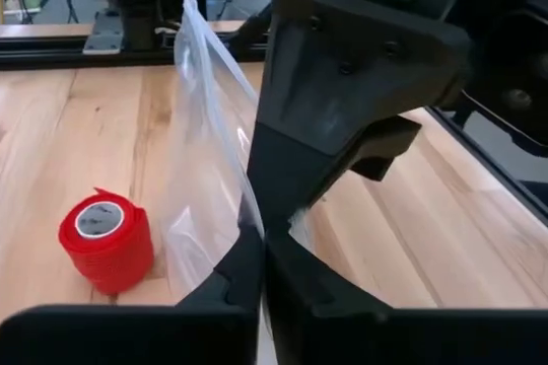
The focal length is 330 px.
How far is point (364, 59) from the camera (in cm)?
9.8
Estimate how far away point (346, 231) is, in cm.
28.1
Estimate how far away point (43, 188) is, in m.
0.306
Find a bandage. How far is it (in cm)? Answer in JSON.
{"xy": [107, 240], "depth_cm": 20.5}
